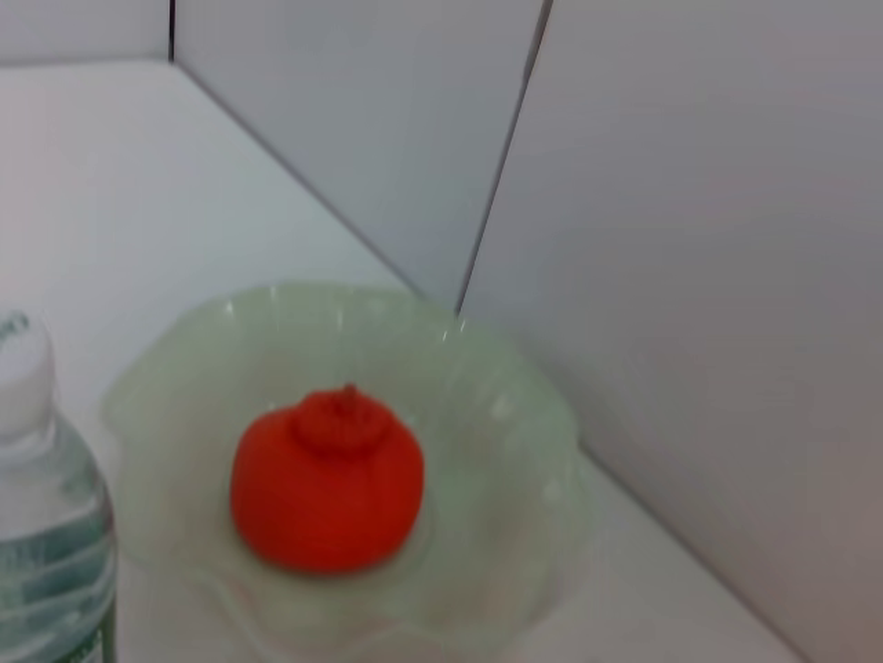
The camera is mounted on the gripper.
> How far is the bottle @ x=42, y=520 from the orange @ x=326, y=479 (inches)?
5.7 in
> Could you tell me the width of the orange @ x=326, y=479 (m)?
0.084 m
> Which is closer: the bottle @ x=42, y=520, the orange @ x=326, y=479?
the bottle
